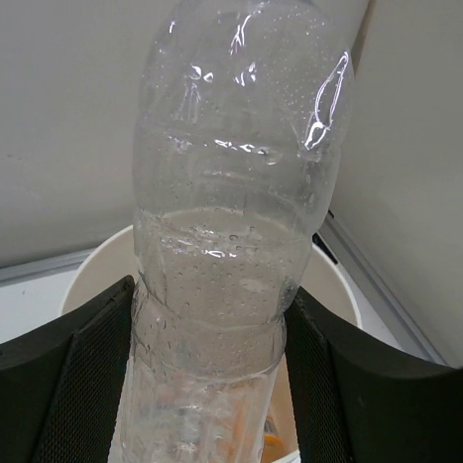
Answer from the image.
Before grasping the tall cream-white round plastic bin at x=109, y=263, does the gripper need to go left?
Yes.
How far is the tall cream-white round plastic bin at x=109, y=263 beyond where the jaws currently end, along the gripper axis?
85 mm.
